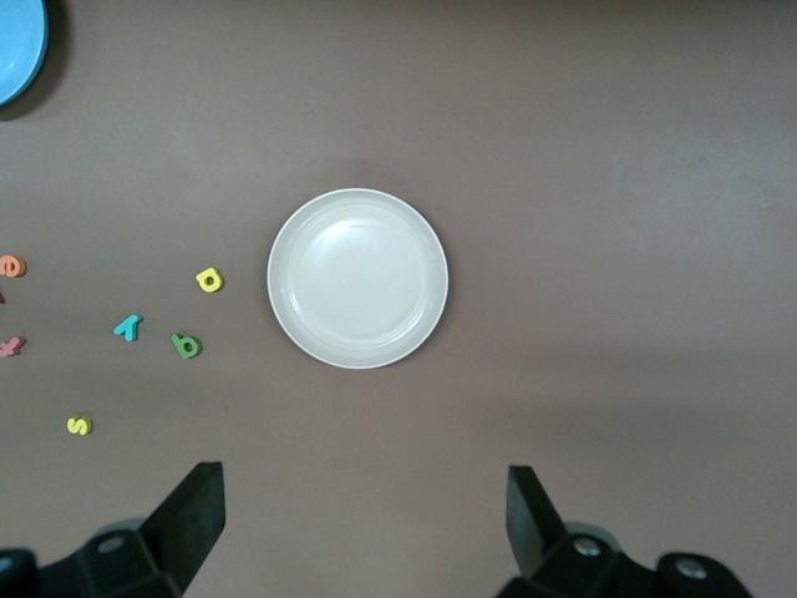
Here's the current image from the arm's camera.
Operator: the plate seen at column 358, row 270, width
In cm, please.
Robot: About 19.8 cm.
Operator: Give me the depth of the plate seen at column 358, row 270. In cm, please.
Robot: About 54.5 cm.
